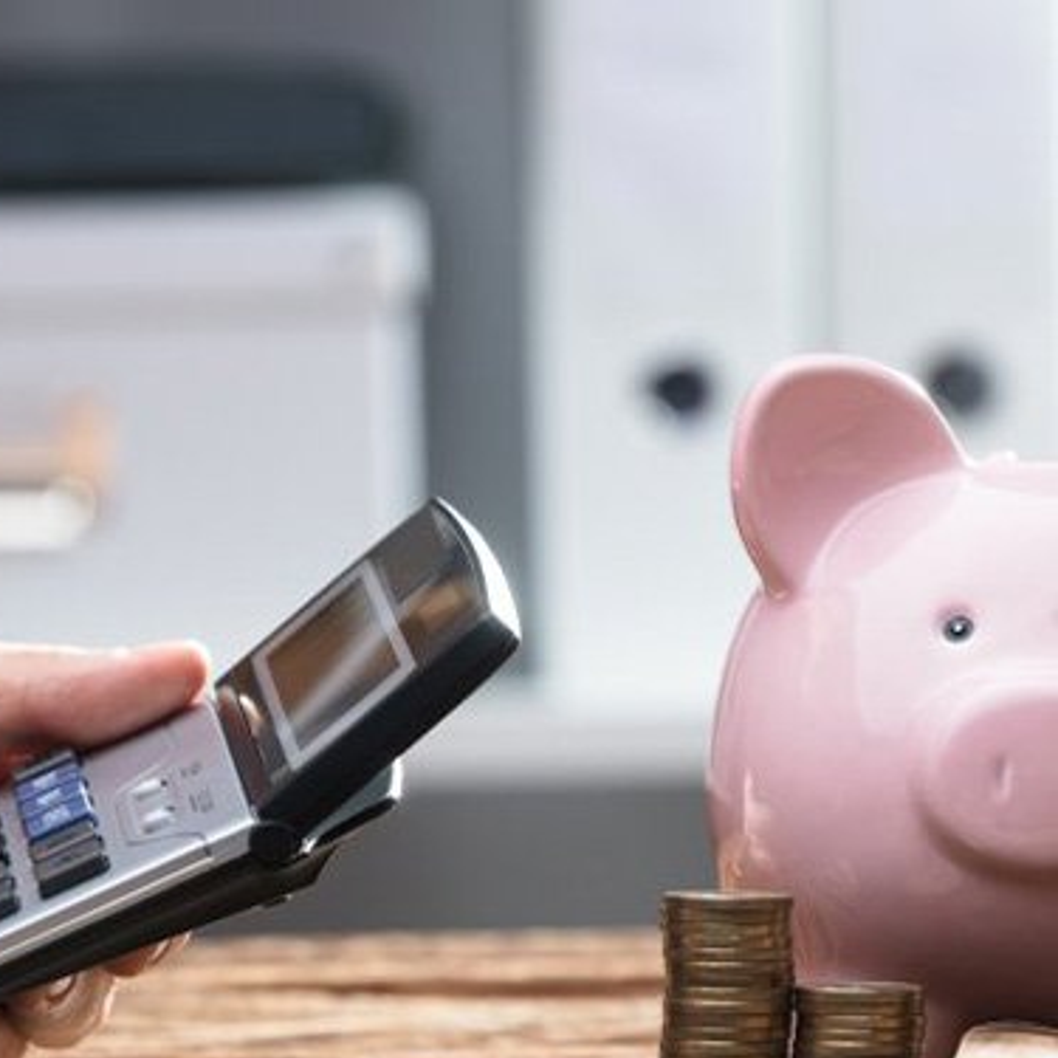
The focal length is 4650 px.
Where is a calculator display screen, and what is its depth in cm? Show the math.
Pixel: (362, 667)
Endpoints: (246, 791), (481, 543)
Apparent span = √((481 − 246)² + (791 − 543)²) = 342 px
Actual span ≈ 6.5 cm
Distance = focal length × actual span / apparent span = 4650 × 6.5 / 342 = 88.4 cm
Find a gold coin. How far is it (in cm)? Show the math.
Pixel: (726, 901)
Endpoints: (664, 898), (791, 898)
Apparent span = 791 − 664 = 127 px
Actual span ≈ 2.3 cm
Distance = focal length × actual span / apparent span = 4650 × 2.3 / 127 = 84.2 cm
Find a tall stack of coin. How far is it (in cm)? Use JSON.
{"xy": [726, 1014], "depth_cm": 84.5}
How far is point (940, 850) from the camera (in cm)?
87.6
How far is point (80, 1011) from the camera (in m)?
0.944
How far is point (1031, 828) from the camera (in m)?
0.864
